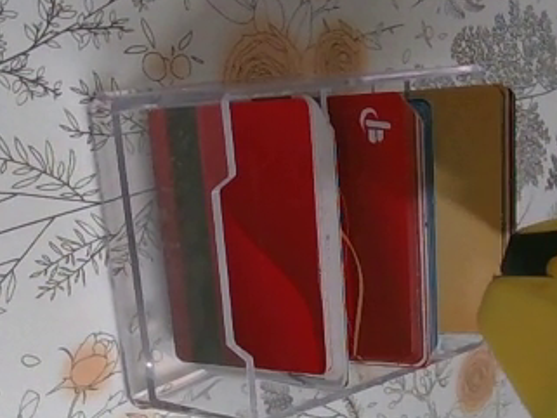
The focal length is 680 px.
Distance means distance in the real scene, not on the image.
Q: Judging from the image, how far is the spot at pixel (39, 351) from the spot at pixel (176, 293)?
A: 4.8cm
Q: is the camera less than 50cm away from the spot at pixel (39, 351)
A: Yes
Q: Can you estimate how far the spot at pixel (169, 335) is from the spot at pixel (479, 210)?
A: 11.4cm
Q: Find the distance between the spot at pixel (150, 330) and the camera.
A: 22.7cm
